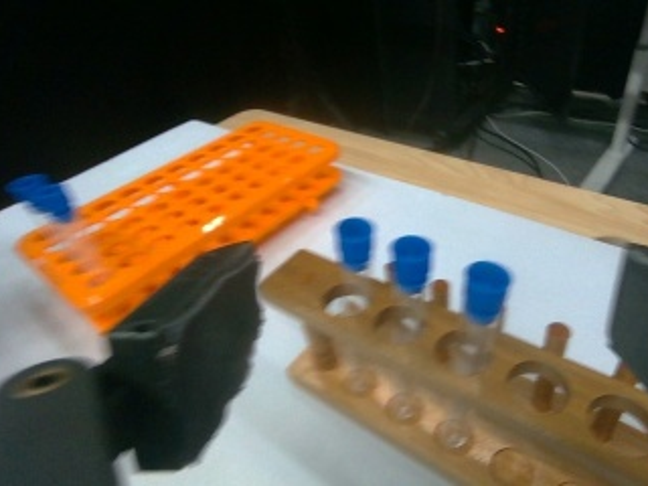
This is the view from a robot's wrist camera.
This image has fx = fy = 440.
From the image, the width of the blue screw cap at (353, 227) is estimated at 0.5in.
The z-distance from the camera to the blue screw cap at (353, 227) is 7.1in.
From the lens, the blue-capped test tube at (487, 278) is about 6.0in away.
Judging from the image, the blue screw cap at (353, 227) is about 0.9in long.
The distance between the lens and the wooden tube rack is 5.9in.
